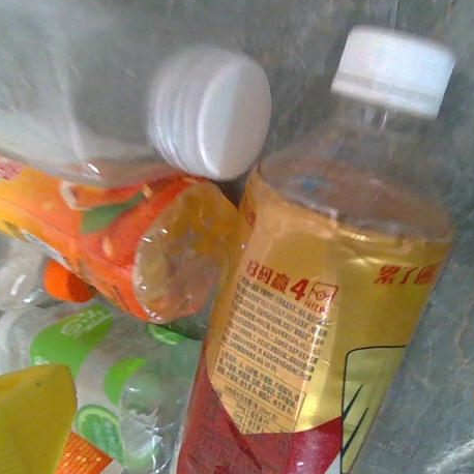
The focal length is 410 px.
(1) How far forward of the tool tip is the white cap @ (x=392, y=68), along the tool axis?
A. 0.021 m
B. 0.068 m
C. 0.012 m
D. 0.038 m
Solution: D
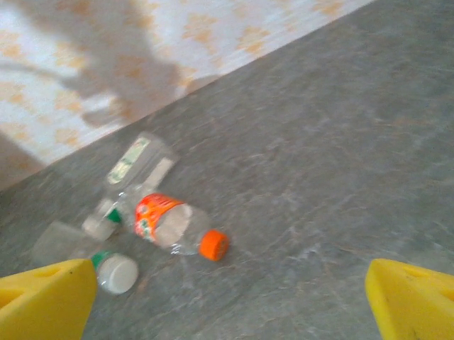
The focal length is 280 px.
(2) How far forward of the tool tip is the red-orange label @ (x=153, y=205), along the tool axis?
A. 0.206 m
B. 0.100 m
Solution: A
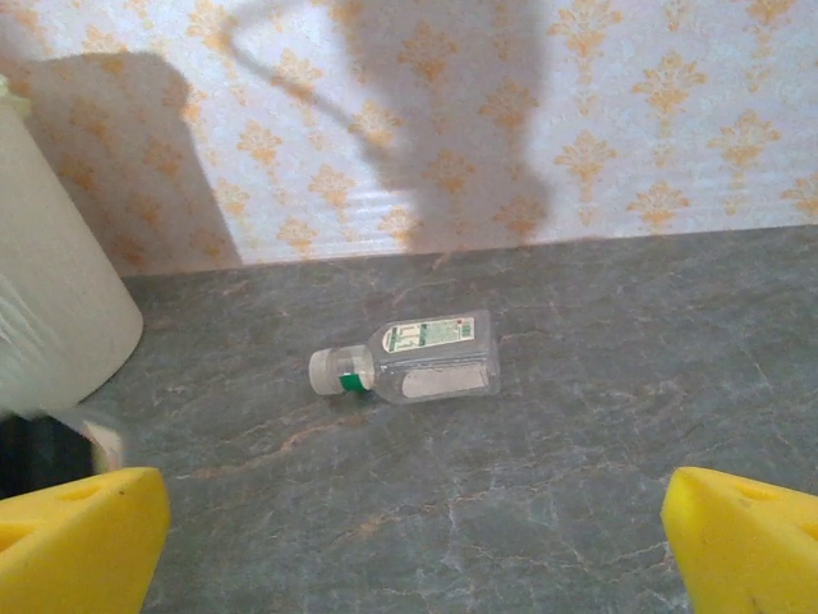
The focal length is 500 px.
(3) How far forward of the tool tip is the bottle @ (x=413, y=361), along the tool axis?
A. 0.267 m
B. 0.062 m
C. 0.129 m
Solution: A
